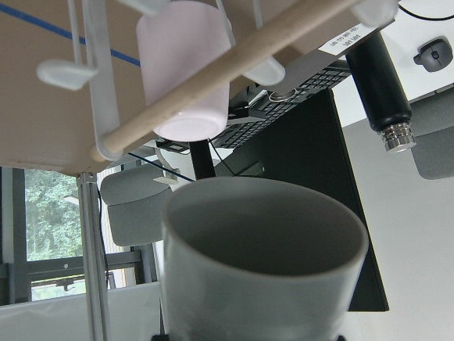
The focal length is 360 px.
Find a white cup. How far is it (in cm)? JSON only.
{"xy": [264, 254], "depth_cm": 13.4}
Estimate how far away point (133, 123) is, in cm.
22.1
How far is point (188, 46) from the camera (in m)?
0.246
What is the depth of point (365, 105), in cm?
64.6
